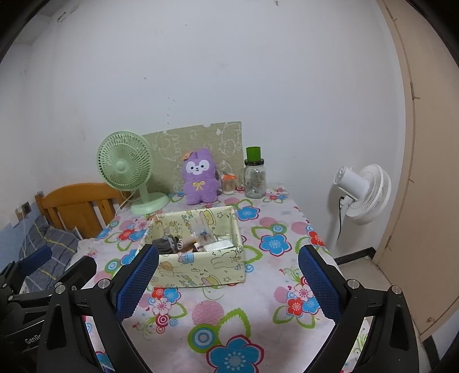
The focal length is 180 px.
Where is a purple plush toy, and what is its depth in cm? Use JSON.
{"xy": [201, 185], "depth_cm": 63.7}
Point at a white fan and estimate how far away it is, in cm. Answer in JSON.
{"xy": [367, 189], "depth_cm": 58.1}
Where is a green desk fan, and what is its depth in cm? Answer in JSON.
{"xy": [125, 155], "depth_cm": 48.9}
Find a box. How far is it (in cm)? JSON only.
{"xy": [219, 267], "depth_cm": 28.9}
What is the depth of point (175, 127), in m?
0.670
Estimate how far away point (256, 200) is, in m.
0.643
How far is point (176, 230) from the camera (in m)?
0.418
